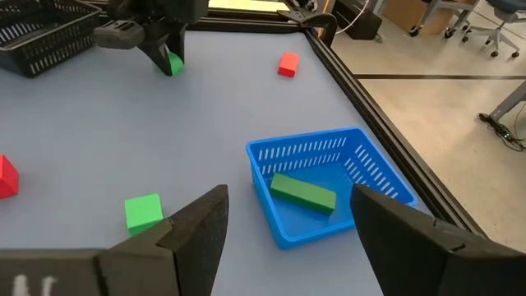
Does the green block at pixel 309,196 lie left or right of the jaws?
right
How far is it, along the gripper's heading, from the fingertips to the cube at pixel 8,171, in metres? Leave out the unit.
0.126
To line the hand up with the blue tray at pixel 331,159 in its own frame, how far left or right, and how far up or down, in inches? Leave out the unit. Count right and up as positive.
(3.0, -3.0)
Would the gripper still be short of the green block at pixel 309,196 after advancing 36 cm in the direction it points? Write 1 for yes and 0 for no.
0
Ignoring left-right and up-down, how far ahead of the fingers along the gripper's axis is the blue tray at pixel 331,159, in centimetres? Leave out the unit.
21.9
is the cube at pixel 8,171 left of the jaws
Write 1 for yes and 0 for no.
1
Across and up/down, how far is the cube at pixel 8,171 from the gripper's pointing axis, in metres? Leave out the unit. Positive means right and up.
(-0.250, -0.050)
